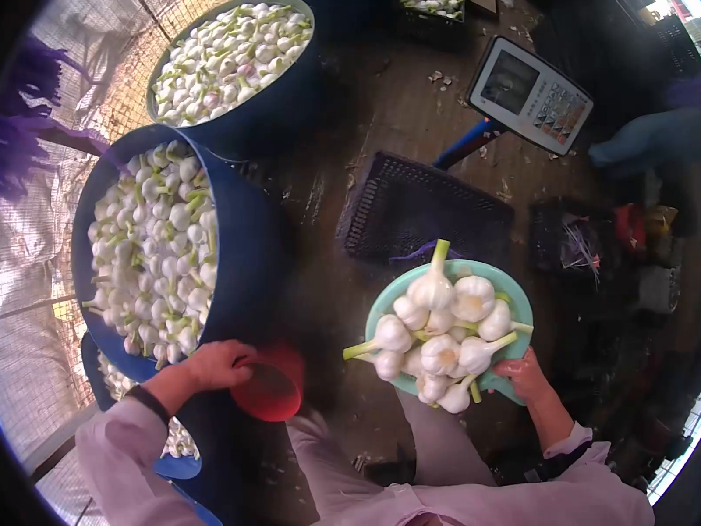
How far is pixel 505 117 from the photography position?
0.366 metres

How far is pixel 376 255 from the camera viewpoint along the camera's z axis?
0.828 metres

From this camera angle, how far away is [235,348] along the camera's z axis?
0.380m

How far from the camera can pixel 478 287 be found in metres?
0.272

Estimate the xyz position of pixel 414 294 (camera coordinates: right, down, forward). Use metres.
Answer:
(0.065, 0.033, 0.272)

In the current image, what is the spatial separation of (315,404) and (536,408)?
0.785 m

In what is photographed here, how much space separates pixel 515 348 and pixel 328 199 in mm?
770

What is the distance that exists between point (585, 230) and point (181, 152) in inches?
57.65

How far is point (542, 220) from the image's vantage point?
35.44 inches

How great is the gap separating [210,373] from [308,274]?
629 millimetres

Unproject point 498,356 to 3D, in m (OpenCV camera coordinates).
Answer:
(0.208, 0.137, 0.326)

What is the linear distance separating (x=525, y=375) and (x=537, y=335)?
90.8cm

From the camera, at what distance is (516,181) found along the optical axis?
3.135 feet

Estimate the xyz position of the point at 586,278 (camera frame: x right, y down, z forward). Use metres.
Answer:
(1.016, 0.081, 0.833)

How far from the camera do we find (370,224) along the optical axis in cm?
83.8

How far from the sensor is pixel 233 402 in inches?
29.73

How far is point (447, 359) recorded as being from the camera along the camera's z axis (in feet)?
0.982

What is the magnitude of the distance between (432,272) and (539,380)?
0.777 feet
